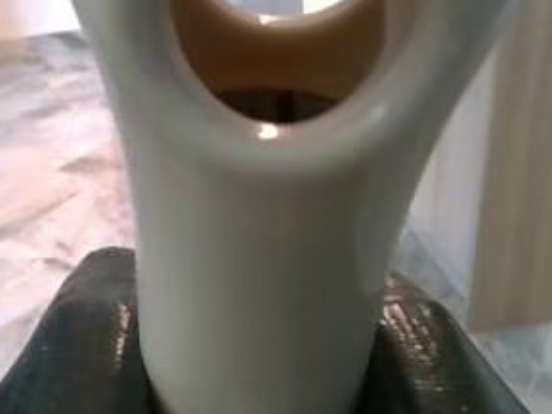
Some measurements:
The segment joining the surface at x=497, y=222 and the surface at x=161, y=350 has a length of 116.0 centimetres.
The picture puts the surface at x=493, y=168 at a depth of 113.6 centimetres.
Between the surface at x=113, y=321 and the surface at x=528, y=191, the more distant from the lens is the surface at x=528, y=191.
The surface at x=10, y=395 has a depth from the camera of 6.9 centimetres.
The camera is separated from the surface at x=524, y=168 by 114.5 centimetres.
